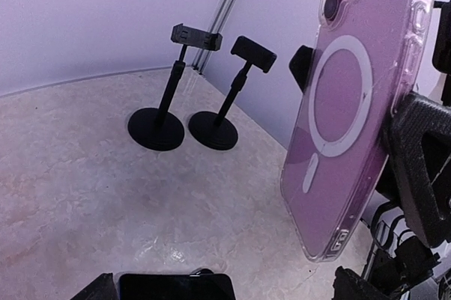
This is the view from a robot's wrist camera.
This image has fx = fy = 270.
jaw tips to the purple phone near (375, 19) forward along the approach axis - 2.9 centimetres
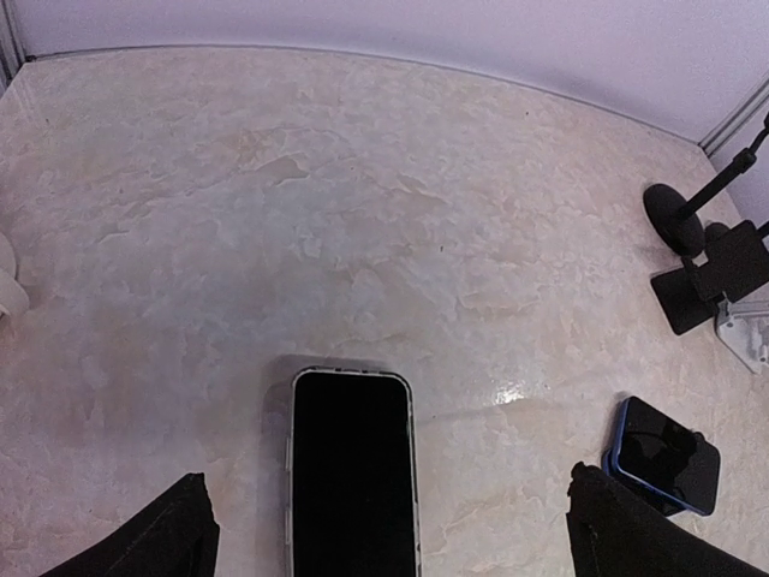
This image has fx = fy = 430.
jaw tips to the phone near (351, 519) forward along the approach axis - 7.2 centimetres
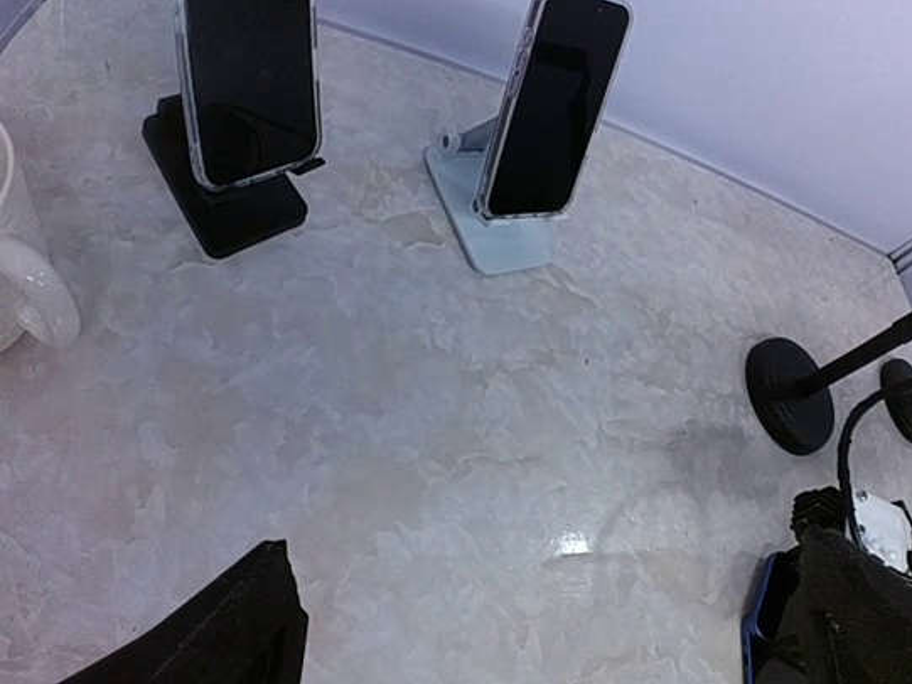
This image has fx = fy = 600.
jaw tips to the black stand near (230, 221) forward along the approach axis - 23.3 centimetres
